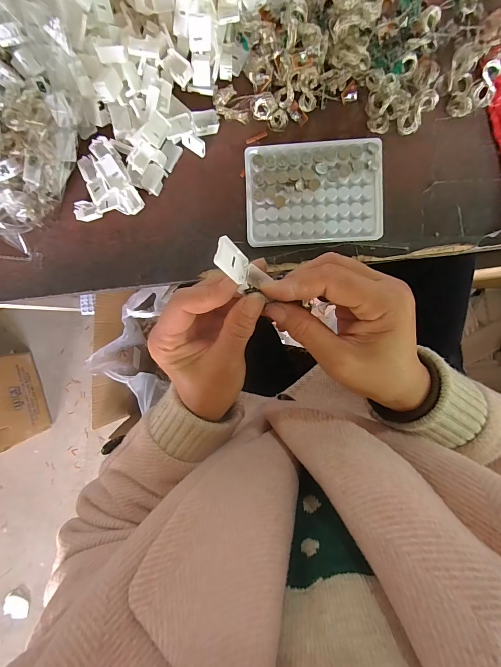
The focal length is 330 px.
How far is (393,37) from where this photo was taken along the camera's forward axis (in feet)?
1.00

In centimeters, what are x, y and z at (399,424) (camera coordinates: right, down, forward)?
(11.3, 6.9, 24.9)

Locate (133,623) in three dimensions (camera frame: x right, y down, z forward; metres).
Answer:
(-0.066, 0.164, 0.185)

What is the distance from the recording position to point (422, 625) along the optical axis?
14.3 cm

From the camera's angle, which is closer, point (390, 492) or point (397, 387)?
point (390, 492)

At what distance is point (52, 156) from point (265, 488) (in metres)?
0.34

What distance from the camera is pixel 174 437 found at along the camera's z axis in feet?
0.90

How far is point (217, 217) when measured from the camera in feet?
1.12

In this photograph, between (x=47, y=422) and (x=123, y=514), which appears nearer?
(x=123, y=514)

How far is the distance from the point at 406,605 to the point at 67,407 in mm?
1209

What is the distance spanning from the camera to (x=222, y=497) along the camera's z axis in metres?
0.23

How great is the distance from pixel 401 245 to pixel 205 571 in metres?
0.32

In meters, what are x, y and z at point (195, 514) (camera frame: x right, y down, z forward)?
(-0.038, 0.124, 0.225)

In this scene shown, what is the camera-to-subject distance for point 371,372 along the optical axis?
0.21 meters

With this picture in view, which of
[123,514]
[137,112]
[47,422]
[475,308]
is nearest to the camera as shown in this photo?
[123,514]

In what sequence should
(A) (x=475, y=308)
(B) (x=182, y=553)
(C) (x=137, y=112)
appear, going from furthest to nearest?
(A) (x=475, y=308)
(C) (x=137, y=112)
(B) (x=182, y=553)

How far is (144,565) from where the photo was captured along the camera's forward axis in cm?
20.1

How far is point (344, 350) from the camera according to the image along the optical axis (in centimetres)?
20.8

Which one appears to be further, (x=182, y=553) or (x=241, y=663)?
(x=182, y=553)

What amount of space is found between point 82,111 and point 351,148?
0.871 ft

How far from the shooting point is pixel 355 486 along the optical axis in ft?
0.65

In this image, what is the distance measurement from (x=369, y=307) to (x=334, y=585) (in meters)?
0.16

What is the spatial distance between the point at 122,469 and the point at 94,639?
0.13m
